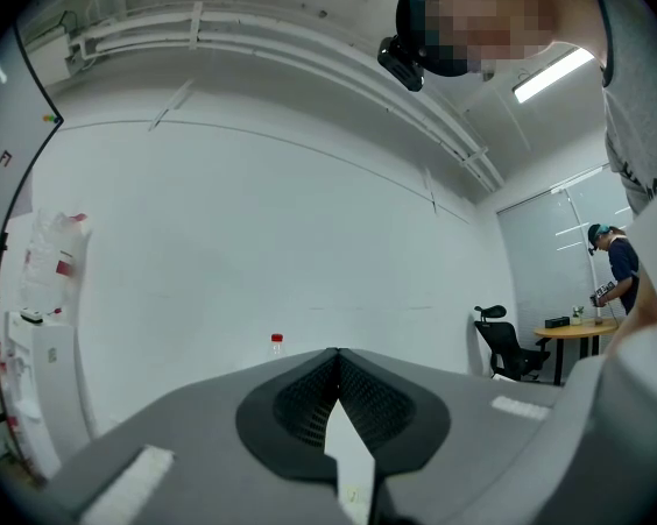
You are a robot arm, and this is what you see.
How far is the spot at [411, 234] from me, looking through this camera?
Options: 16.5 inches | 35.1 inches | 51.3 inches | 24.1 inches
51.3 inches
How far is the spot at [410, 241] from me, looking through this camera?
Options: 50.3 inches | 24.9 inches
50.3 inches
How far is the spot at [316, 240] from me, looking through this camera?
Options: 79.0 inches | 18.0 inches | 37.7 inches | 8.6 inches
37.7 inches
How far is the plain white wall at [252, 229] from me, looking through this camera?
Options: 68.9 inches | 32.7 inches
32.7 inches
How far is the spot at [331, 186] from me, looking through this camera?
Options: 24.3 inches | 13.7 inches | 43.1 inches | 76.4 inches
43.1 inches
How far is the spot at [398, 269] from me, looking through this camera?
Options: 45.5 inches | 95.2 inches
45.5 inches
